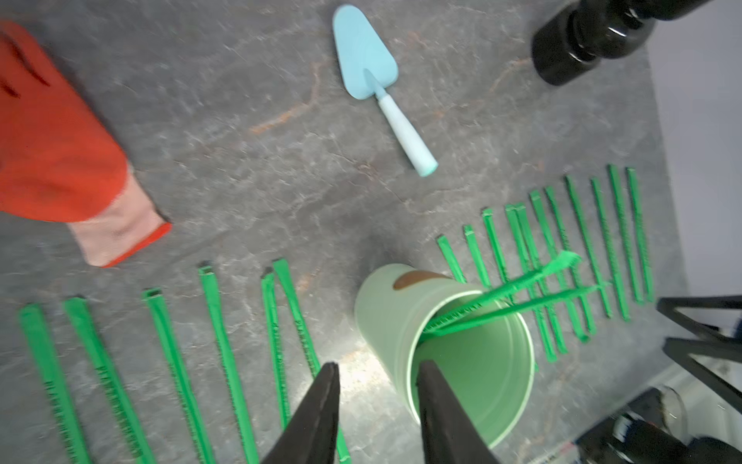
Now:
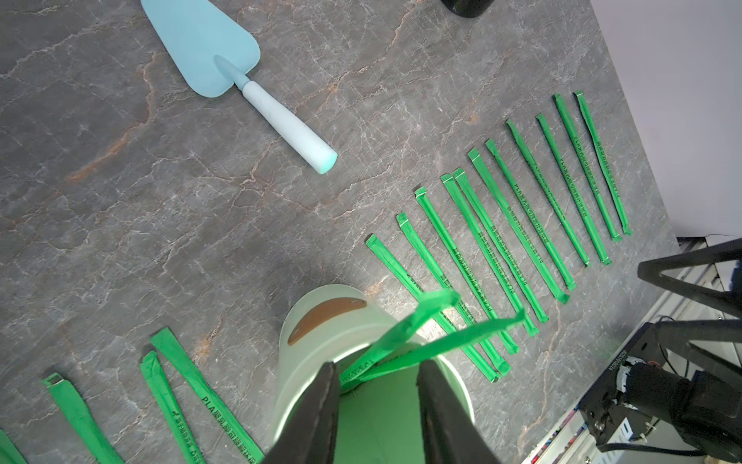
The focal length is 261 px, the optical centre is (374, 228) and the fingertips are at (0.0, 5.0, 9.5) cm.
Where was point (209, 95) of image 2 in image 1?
[356, 97]
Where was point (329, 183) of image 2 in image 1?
[421, 185]
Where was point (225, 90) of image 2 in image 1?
[367, 96]
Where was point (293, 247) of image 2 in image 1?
[383, 226]
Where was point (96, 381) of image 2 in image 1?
[229, 281]
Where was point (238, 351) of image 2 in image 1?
[327, 294]
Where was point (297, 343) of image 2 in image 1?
[407, 288]
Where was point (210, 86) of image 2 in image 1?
[358, 90]
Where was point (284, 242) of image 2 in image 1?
[378, 220]
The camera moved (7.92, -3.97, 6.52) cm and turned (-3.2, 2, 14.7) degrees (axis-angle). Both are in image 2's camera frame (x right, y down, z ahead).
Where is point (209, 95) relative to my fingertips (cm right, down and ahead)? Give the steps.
In image 1: (356, 97)
Lens distortion: small
Corrected for the turn = (356, 97) rotated by (3.2, -2, -14.7) degrees = (310, 88)
Parallax in x = 310 - 209 = 101 px
Pixels from centre = 310 - 374 = -64 px
Depth = (focal length * move right - pixels from centre * move ahead) / parallax = (261 * 7.92 - (-64) * 6.52) / 101 = (2067.12 - (-417.28)) / 101 = 2484.4 / 101 = 24.6 cm
Right of the camera ~ -15.6 cm
Down from the camera ~ -11.8 cm
From the fingertips = (right, down, depth) - fingertips = (-15.6, -11.8, 24.6) - (0.0, 5.0, 9.5) = (-15.6, -16.8, 15.1) cm
Between the fingers? no
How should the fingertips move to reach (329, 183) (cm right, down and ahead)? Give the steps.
In image 1: (421, 185)
Lens distortion: small
Corrected for the turn = (421, 185) rotated by (3.2, -2, -14.7) degrees = (398, 161)
Parallax in x = 398 - 329 = 69 px
Pixels from centre = 398 - 374 = 24 px
Depth = (focal length * move right - pixels from centre * move ahead) / parallax = (261 * 7.92 - 24 * 6.52) / 69 = (2067.12 - 156.48) / 69 = 1910.64 / 69 = 27.7 cm
Right of the camera ~ -4.7 cm
Down from the camera ~ -4.5 cm
From the fingertips = (right, down, depth) - fingertips = (-4.7, -4.5, 27.7) - (0.0, 5.0, 9.5) = (-4.7, -9.5, 18.2) cm
Between the fingers? no
